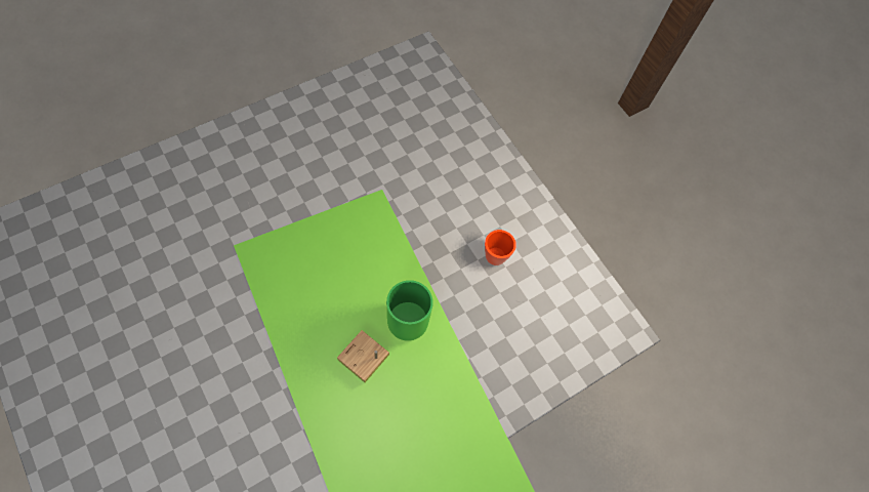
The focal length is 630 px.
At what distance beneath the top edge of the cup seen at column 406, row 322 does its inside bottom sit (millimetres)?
105 mm

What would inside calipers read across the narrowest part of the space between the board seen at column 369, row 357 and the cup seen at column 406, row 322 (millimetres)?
34 mm

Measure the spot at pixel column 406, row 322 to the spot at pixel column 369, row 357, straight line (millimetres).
118 mm

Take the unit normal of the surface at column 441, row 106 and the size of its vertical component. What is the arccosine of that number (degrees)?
0 degrees

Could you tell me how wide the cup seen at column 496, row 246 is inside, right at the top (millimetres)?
53 mm

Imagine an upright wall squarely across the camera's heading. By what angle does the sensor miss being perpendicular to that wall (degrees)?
25 degrees

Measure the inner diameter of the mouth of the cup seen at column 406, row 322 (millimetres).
75 mm

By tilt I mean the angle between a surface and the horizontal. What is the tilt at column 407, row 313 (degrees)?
0 degrees

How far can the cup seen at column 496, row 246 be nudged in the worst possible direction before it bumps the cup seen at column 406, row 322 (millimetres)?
156 mm

